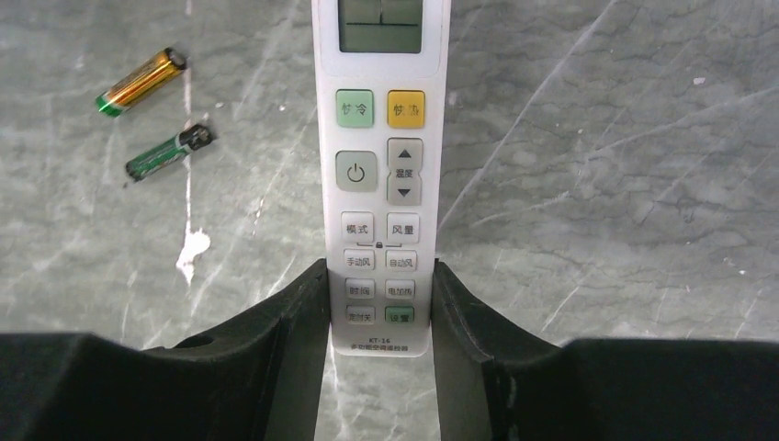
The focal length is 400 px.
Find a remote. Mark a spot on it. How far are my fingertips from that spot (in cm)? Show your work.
Where the fingertips would meet: pixel (381, 268), depth ≈ 14.9 cm
Remote: pixel (379, 37), depth ≈ 10.2 cm
Ahead = object depth - fingertip depth = 10.2 - 14.9 = -4.7 cm
Right of the fingertips ≈ 0.1 cm
Down from the fingertips ≈ -6.5 cm
Total distance = sqrt(ahead^2 + right^2 + down^2) = sqrt((-4.7)^2 + 0.1^2 + (-6.5)^2) = 8.0 cm
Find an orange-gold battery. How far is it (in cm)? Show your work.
Location: (163, 68)
Opposite edges: (99, 110), (182, 54)
Size in the image = sqrt((182 - 99)^2 + (110 - 54)^2) = 100 px
Real size ≈ 4.5 cm
Distance from the camera = focal length * real size / size in the image = 400 * 4.5 / 100 = 18.0 cm
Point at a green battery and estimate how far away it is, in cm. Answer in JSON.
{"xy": [196, 137], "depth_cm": 17.6}
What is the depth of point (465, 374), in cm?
6.4
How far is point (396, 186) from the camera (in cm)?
11.8
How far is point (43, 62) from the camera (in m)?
0.18
